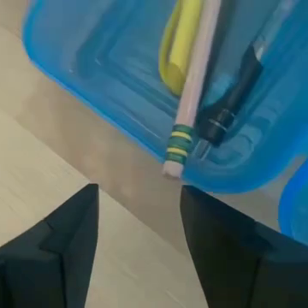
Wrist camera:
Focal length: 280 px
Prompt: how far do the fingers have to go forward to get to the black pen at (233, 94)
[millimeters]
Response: 39 mm

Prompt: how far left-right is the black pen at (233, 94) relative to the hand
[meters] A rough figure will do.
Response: 0.05 m to the right

